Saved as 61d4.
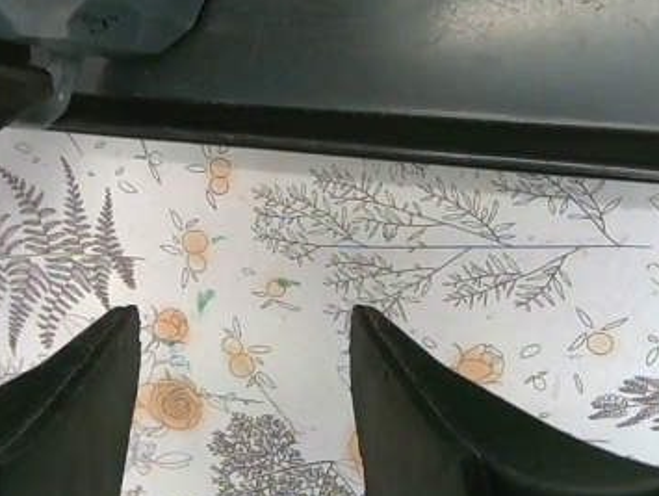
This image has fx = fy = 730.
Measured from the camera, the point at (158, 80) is 12.3 inches away.
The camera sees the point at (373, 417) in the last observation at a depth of 4.8 inches.
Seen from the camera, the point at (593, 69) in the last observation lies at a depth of 10.7 inches.
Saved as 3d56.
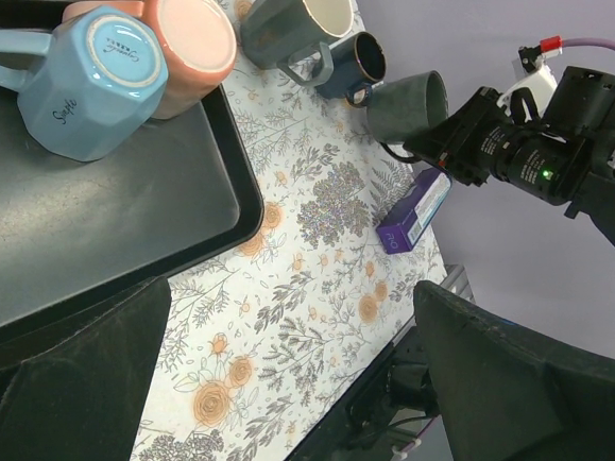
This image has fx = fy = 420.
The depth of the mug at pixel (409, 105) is 20.9 inches.
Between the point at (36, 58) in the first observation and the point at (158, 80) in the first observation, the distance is 2.4 inches.
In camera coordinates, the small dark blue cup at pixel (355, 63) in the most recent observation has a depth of 19.8 inches.
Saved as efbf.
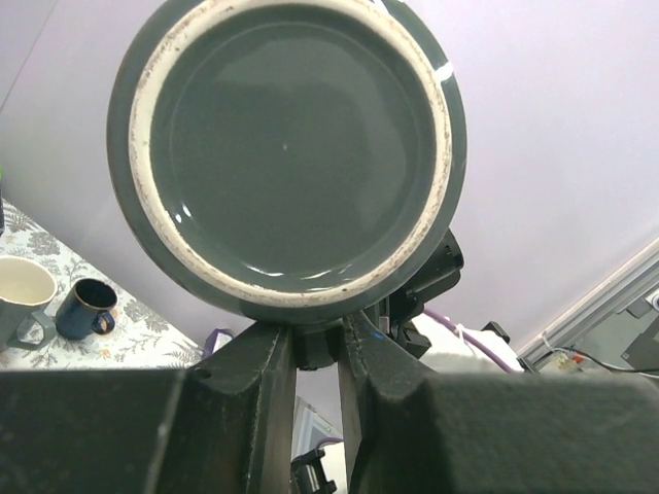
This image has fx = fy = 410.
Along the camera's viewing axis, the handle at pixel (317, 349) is 4.4 inches out.
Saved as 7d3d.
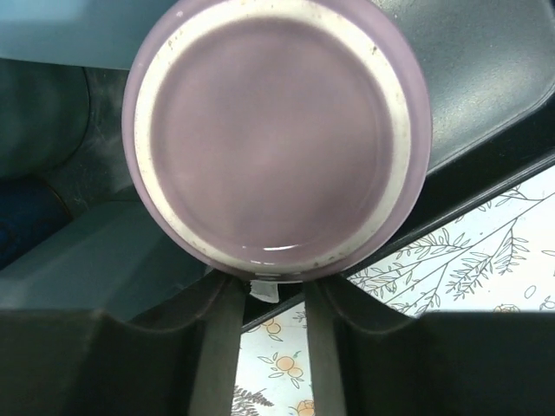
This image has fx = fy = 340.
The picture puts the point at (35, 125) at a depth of 5.7 inches.
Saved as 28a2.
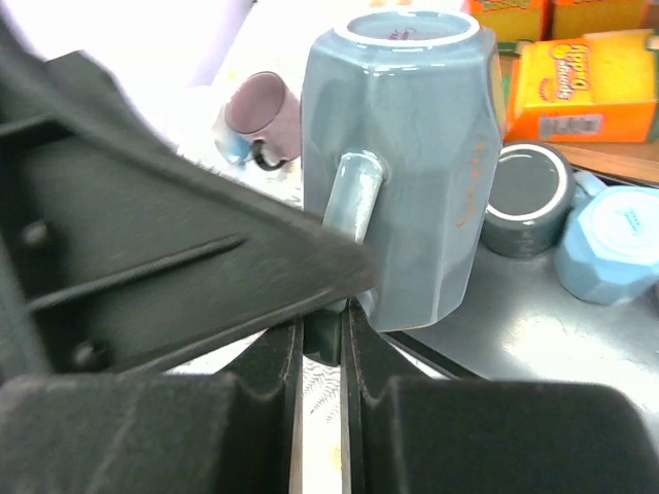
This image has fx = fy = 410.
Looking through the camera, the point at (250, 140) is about 19.9 inches away.
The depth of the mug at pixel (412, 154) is 4.9 inches.
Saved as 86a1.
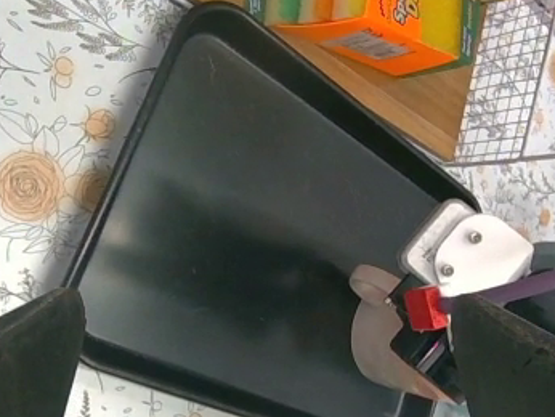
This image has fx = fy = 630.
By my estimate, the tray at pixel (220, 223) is 16.8 inches from the camera.
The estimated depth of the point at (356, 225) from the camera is 19.9 inches.
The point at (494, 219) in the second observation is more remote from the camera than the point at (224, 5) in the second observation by 9.5 inches.
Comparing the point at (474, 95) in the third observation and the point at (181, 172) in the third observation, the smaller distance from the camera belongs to the point at (181, 172) in the third observation.
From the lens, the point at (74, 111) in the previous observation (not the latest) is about 3.6 inches away.
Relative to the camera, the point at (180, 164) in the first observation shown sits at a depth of 12.7 inches.
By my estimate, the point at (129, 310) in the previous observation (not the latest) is 4.0 inches from the camera.
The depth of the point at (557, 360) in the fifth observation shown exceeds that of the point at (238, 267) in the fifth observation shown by 10.5 inches.
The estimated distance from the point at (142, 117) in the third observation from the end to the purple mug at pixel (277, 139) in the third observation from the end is 1.5 inches.
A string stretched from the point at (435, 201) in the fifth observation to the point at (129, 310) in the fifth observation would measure 3.8 inches.
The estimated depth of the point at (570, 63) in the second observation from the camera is 22.0 inches.
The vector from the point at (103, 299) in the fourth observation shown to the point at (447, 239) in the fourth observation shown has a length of 6.5 inches.
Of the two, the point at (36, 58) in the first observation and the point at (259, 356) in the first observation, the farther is the point at (259, 356) in the first observation.
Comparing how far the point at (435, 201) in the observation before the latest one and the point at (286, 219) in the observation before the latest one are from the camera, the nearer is the point at (286, 219) in the observation before the latest one.
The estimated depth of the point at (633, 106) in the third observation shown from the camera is 24.7 inches.
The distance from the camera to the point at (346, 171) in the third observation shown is 3.7 inches.
